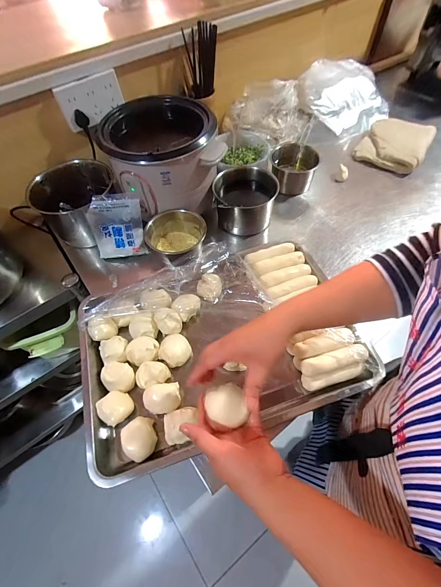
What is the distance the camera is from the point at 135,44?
0.656 meters

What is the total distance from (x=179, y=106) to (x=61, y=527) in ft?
4.876

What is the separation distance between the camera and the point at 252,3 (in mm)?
769

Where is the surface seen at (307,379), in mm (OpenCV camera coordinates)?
(148, 147, 471)

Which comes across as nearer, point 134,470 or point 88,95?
point 134,470

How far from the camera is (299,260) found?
0.593 metres

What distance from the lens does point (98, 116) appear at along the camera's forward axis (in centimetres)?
67.4

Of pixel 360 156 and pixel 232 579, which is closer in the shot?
pixel 360 156

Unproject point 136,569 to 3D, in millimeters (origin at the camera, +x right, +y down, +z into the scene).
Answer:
(-308, 1014, 1010)

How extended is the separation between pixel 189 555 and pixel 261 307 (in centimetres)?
107.5

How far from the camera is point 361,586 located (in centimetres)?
22.9

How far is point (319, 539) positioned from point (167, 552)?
1.088 meters

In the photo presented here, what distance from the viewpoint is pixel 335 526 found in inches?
10.28

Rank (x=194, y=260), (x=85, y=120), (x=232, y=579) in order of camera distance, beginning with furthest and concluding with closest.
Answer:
(x=232, y=579) > (x=85, y=120) > (x=194, y=260)

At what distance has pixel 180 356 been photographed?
507 mm

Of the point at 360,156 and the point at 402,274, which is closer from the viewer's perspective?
the point at 402,274

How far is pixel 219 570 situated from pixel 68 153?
1.418 m

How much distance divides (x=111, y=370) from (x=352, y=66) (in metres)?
1.294

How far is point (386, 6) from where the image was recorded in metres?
1.076

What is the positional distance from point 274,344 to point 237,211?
0.377 m

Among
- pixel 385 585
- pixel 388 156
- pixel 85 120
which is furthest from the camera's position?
pixel 388 156

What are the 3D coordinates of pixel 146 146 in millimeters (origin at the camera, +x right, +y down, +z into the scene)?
(-186, -371, 694)

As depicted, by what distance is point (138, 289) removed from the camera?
1.775ft
